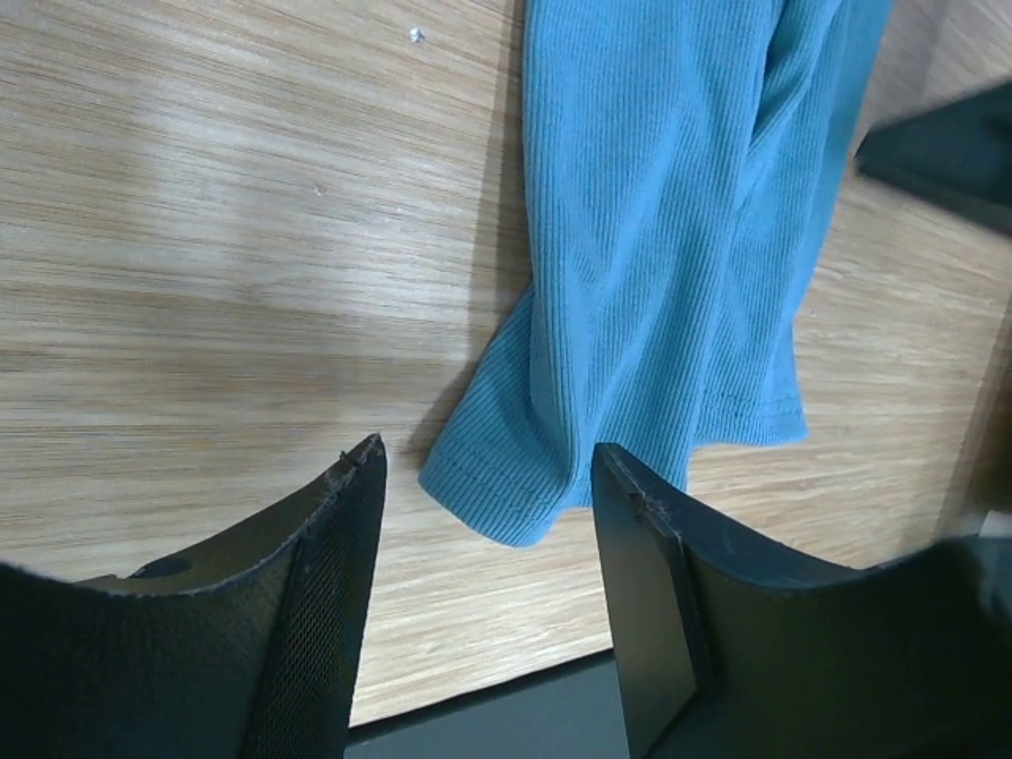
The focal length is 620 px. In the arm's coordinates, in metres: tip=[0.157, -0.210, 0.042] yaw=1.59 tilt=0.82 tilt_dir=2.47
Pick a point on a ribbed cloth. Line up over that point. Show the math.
Ribbed cloth: pixel (690, 122)
Spot straight below the gripper: (428, 421)
Gap right in the picture ≈ 0.084 m
Gap up in the picture ≈ 0.083 m
Picture right, in the arm's axes = (cos(yaw), sin(yaw)) = (cos(1.59), sin(1.59)) = (-0.019, 1.000)
Picture up, in the arm's axes = (-sin(yaw), cos(yaw)) = (-1.000, -0.019)
Move = gap right × picture right + gap up × picture up = 0.084 × (-0.019, 1.000) + 0.083 × (-1.000, -0.019) = (-0.085, 0.082) m
New position = tip + move = (0.157, -0.210) + (-0.085, 0.082) = (0.072, -0.128) m
Distance to move = √((-0.085)² + 0.082²) = 0.118 m
Lined up before moving (within 0.02 m)? 0.118 ≥ 0.02, so no
